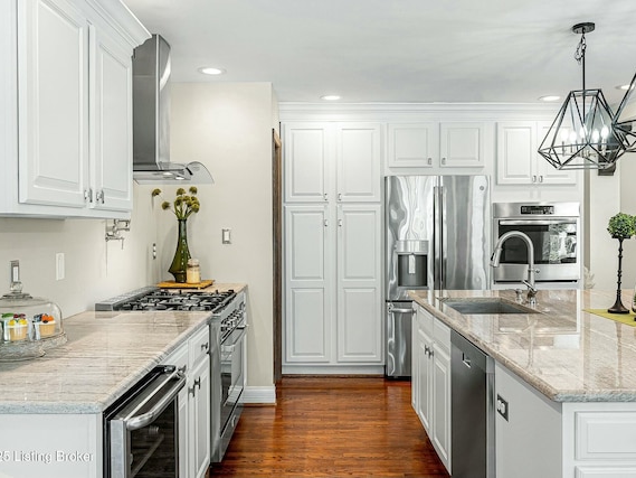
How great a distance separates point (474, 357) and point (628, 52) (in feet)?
8.23

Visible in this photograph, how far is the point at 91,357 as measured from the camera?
76.4 inches

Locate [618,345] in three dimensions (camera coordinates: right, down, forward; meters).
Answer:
(1.11, 0.39, 2.13)

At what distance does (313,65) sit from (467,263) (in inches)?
86.8

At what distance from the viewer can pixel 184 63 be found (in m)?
3.88

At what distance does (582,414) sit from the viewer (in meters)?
1.56

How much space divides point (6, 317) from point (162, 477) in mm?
731

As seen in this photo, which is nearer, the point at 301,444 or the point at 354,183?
the point at 301,444

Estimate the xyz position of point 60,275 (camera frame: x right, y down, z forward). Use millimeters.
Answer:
(-1174, 168, 2674)

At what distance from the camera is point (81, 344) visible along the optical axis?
2.16 meters

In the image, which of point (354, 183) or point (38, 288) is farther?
point (354, 183)

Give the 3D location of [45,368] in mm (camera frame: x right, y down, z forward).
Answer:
(-835, 397, 1794)

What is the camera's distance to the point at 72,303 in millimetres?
2812

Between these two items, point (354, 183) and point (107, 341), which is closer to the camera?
point (107, 341)

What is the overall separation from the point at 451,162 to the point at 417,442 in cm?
259

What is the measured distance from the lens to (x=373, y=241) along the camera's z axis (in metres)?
5.18

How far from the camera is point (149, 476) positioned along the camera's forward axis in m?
1.80

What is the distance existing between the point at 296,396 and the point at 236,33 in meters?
2.76

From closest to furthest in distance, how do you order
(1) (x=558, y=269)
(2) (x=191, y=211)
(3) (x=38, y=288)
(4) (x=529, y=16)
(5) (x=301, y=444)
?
(3) (x=38, y=288) < (4) (x=529, y=16) < (5) (x=301, y=444) < (2) (x=191, y=211) < (1) (x=558, y=269)

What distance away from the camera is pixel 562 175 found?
519 cm

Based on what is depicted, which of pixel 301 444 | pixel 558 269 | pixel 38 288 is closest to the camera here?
pixel 38 288

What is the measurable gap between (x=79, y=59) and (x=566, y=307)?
265 cm

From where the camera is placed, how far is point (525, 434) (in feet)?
5.99
